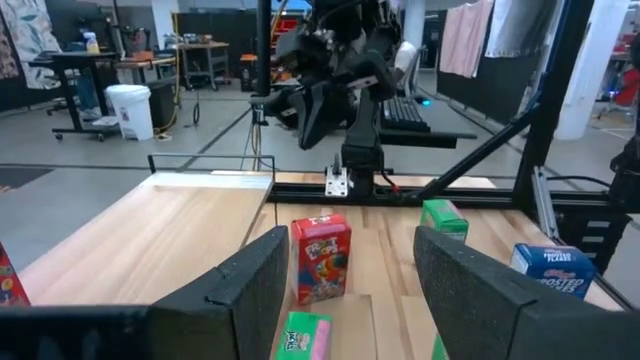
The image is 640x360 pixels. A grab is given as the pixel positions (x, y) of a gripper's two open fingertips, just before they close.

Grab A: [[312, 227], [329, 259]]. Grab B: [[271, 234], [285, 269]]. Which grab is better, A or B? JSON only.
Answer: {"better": "A", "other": "misses"}

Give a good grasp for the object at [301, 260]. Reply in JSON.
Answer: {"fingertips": [[290, 249], [355, 242]]}

